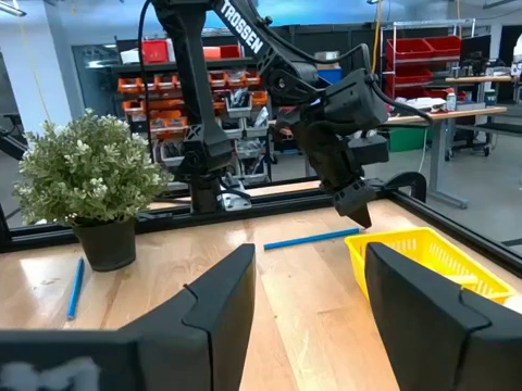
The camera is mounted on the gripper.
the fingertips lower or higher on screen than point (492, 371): Higher
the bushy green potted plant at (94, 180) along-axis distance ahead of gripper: 314 mm
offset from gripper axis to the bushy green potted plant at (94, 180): Left by 237 mm, down by 78 mm
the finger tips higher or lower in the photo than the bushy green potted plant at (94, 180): Lower
